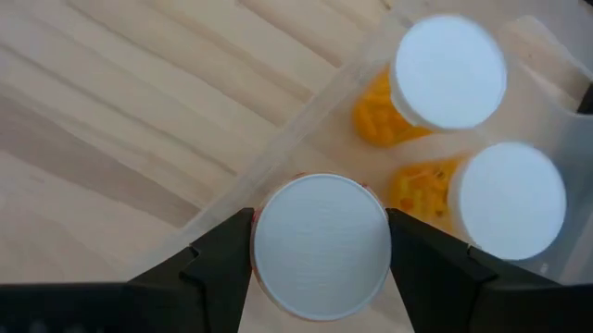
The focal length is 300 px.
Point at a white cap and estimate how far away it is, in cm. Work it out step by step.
Pixel: (321, 239)
Endpoints: (252, 247), (390, 247)
Apparent size = 390 - 252 = 138 px
Physical size ≈ 4.4 cm
Distance = focal length * physical size / apparent size = 300 * 4.4 / 138 = 9.6 cm
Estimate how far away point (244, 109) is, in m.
0.177
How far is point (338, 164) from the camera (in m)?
0.181
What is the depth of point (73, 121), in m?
0.163
